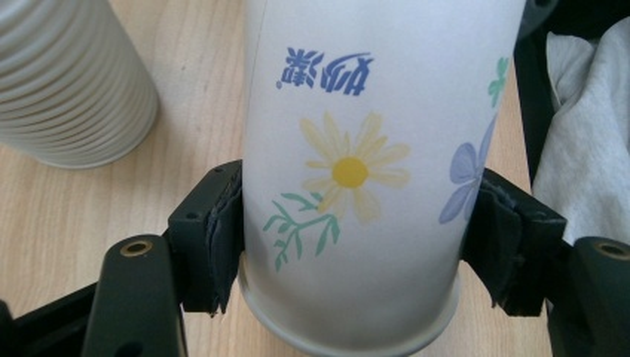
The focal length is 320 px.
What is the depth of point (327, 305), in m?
0.076
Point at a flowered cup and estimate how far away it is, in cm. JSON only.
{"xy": [376, 75], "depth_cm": 5.7}
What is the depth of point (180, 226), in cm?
7.0
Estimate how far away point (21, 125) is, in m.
0.115
